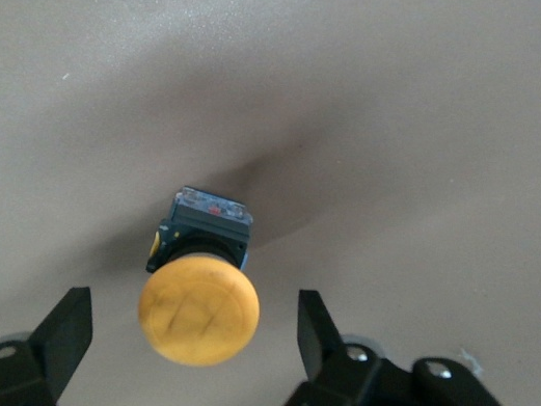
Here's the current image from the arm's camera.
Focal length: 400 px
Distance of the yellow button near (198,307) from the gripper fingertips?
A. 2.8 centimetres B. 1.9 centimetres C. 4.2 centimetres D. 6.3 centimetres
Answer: C.
